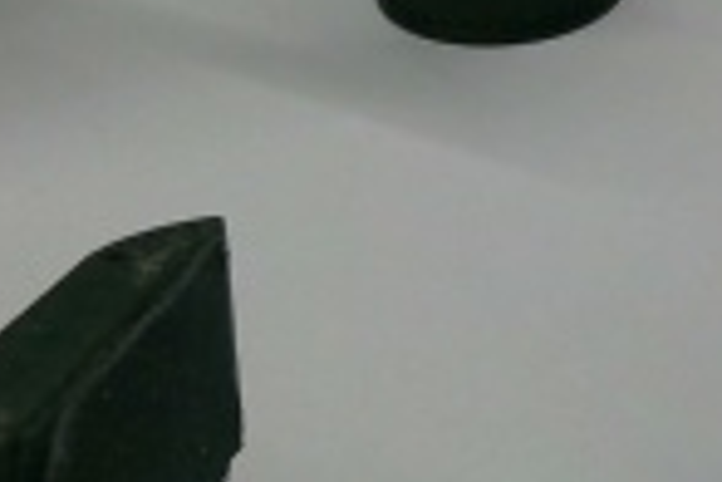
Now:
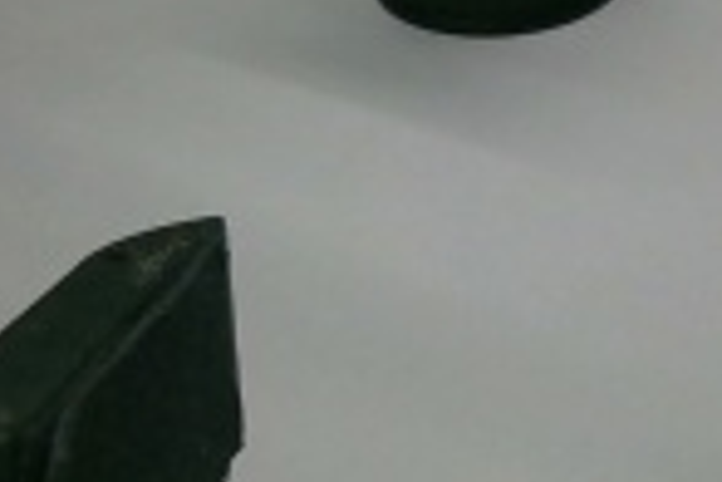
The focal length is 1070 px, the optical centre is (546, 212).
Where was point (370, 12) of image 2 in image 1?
[373, 21]
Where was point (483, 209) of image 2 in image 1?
[486, 217]
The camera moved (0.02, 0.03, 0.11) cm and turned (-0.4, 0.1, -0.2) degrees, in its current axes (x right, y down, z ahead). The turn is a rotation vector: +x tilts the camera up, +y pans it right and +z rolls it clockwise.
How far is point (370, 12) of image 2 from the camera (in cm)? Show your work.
In image 1: (373, 21)
Lens distortion: small
Corrected for the turn = (373, 21) rotated by (0.4, -0.1, 0.2) degrees = (372, 13)
Parallax in x = 372 − 370 = 2 px, too small to triangulate
Depth ≈ 34.1 cm
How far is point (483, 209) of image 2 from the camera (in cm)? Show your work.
In image 1: (486, 217)
Lens distortion: small
Corrected for the turn = (486, 217) rotated by (0.4, -0.1, 0.2) degrees = (484, 209)
Parallax in x = 484 − 483 = 1 px, too small to triangulate
Depth ≈ 26.0 cm
